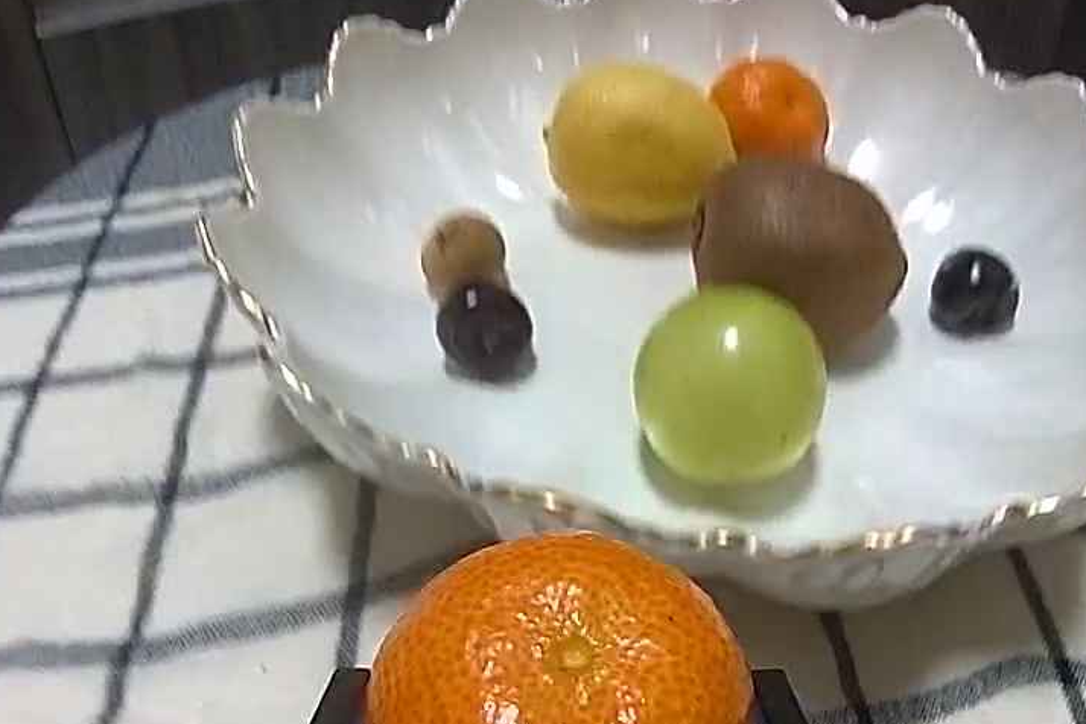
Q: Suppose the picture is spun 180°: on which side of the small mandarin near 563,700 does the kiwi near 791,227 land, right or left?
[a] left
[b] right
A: a
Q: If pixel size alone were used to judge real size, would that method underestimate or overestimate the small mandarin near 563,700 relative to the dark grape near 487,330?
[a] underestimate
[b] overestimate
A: b
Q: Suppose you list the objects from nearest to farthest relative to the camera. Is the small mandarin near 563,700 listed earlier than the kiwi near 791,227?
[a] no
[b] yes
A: b
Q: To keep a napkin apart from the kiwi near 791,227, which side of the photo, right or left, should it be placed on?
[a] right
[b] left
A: b
